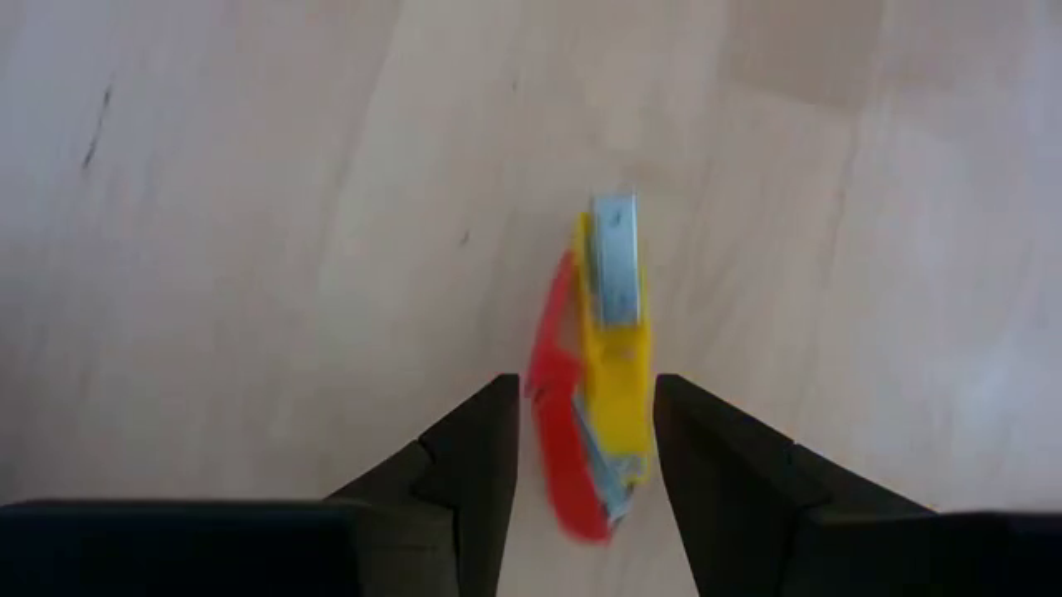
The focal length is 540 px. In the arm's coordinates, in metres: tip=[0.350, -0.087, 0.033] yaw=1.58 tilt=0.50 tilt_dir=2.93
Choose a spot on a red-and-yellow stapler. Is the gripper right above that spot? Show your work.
Red-and-yellow stapler: at (601, 368)
Spot straight below the gripper: (559, 394)
Gap right in the image ~ 0.010 m
Gap up in the image ~ 0.007 m
Image right, in the arm's axes = (cos(yaw), sin(yaw)) = (cos(1.58), sin(1.58)) = (-0.009, 1.000)
Image up, in the arm's axes = (-sin(yaw), cos(yaw)) = (-1.000, -0.009)
Move = gap right * image right + gap up * image up = 0.010 * (-0.009, 1.000) + 0.007 * (-1.000, -0.009) = (-0.007, 0.010) m
New position = tip + move = (0.350, -0.087) + (-0.007, 0.010) = (0.343, -0.077) m
Length of the move = sqrt((-0.007)**2 + 0.010**2) = 0.012 m
Lined up (within 0.02 m)? 0.012 < 0.02, so yes
